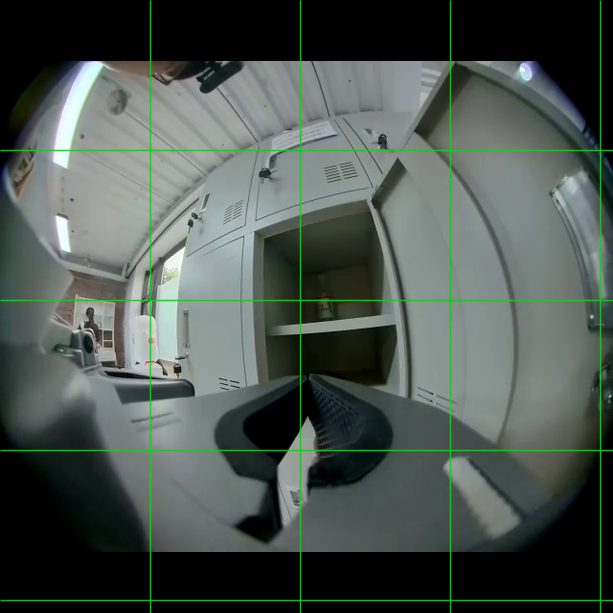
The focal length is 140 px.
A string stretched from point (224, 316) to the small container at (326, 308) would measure 360 mm.
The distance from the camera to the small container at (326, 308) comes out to 545 mm.
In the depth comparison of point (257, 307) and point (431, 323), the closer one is point (431, 323).
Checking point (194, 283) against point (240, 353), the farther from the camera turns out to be point (194, 283).
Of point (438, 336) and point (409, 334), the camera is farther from point (409, 334).
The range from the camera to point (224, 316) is 286 mm.
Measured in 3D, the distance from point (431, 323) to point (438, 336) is 18 mm.
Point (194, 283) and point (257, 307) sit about 232 mm from each other.
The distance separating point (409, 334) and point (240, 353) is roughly 291 mm.
